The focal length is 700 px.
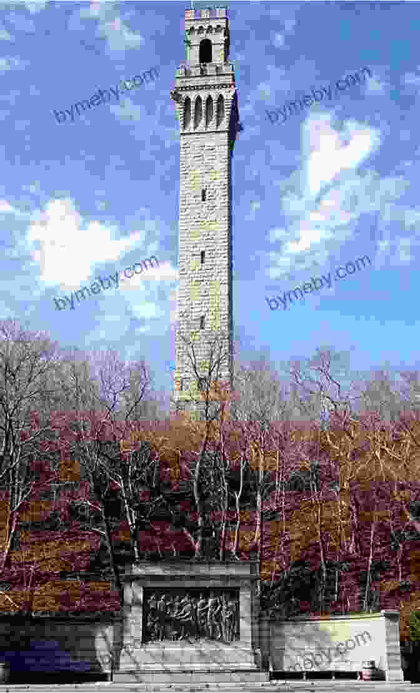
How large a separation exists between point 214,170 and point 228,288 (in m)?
8.76

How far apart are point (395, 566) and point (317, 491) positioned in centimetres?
524

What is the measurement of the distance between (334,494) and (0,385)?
15113mm

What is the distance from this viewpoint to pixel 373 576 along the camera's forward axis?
2795 centimetres

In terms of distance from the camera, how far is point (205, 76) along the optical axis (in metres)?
50.3

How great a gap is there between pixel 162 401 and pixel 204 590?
858 inches

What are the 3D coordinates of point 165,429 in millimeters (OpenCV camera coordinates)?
(-2187, 4068, 34094)

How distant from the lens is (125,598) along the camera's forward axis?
1731cm

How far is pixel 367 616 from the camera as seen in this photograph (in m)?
18.5

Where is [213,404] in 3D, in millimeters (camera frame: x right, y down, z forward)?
(163, 2718, 32938)

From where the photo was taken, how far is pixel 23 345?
2853 centimetres

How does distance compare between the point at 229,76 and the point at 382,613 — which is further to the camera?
the point at 229,76

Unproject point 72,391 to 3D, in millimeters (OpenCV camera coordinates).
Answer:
(-5689, 1866, 28891)

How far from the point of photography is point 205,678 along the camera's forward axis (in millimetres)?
16500

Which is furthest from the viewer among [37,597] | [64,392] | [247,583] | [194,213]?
[194,213]

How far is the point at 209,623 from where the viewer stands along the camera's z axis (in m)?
17.3

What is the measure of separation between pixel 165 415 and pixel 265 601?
14.2 meters

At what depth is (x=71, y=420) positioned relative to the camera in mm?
28484

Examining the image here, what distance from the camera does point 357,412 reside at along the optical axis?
3444 cm

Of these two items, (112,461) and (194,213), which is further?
(194,213)

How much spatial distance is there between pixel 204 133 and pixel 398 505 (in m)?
29.5

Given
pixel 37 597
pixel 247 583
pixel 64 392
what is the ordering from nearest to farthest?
pixel 247 583, pixel 37 597, pixel 64 392

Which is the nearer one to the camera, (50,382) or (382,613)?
(382,613)
